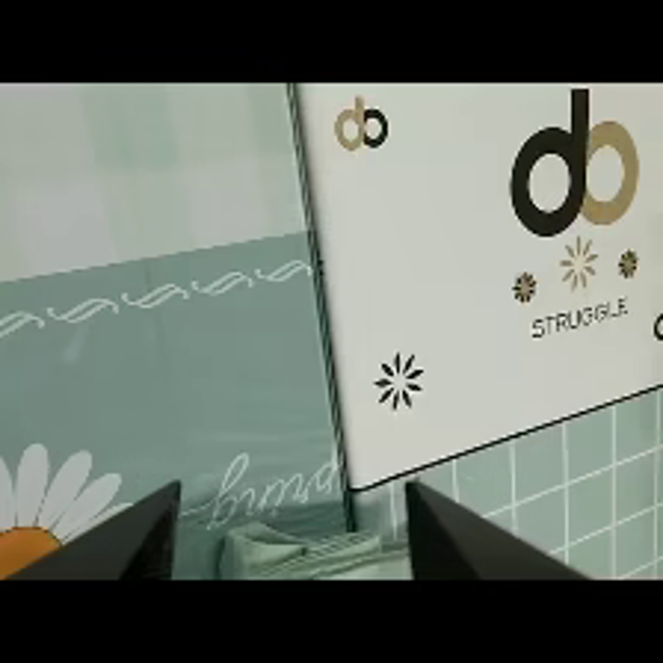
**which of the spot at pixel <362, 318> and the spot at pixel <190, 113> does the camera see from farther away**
The spot at pixel <362, 318>.

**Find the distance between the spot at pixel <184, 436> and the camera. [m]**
Roughly 0.366 metres.

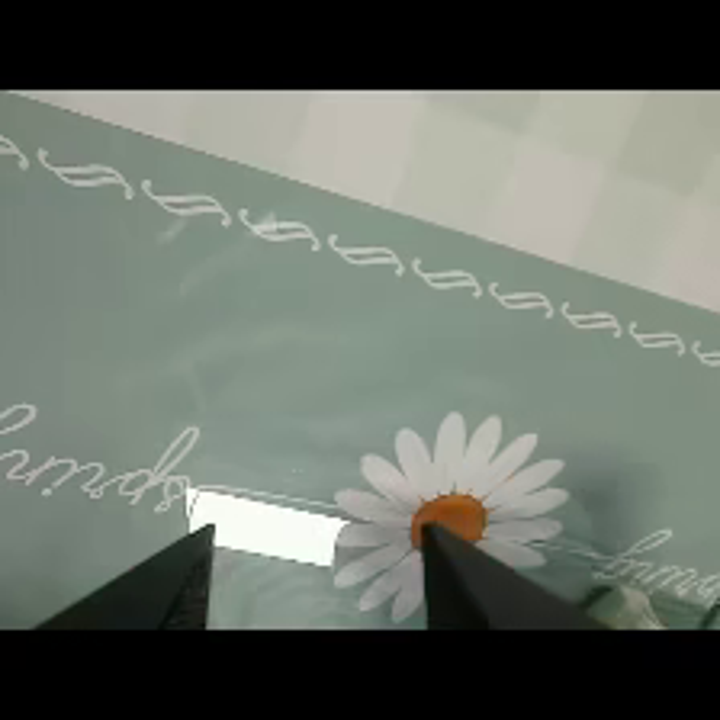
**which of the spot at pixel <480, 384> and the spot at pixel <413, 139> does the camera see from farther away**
The spot at pixel <480, 384>.

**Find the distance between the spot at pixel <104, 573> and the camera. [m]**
Roughly 0.338 metres.

